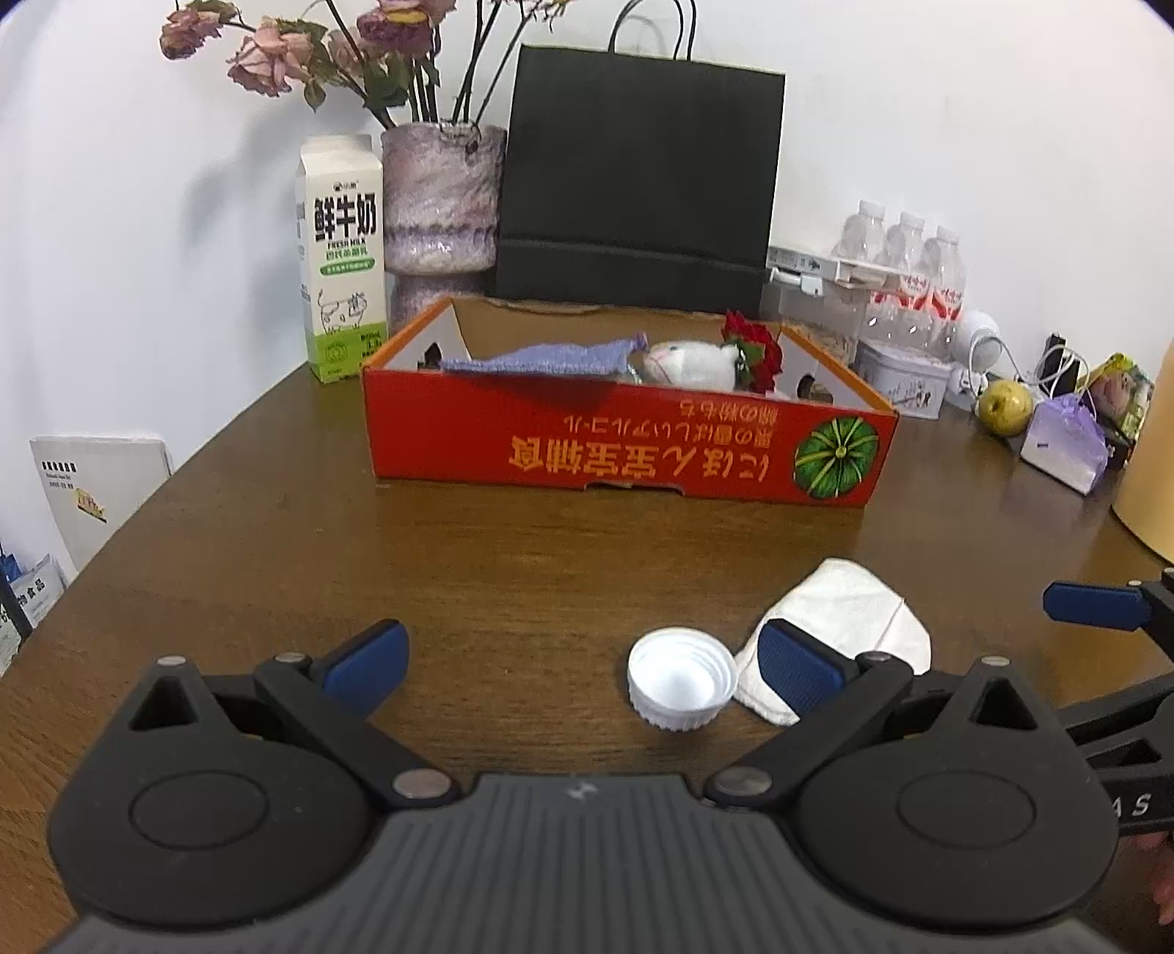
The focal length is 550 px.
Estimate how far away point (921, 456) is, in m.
0.421
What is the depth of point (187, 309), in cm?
56.4
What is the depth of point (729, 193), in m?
0.430
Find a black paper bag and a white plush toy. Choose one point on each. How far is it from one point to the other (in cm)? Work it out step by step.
Black paper bag: pixel (637, 183), depth ~ 43.4 cm
White plush toy: pixel (695, 365), depth ~ 32.8 cm
Gap across the image ~ 19.8 cm
Depth gap = 43.4 - 32.8 = 10.6 cm
Straight-line distance = sqrt(gap across the image**2 + depth gap**2) = sqrt(19.8**2 + 10.6**2) = 22.5 cm
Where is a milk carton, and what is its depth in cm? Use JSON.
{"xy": [340, 173], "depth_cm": 37.5}
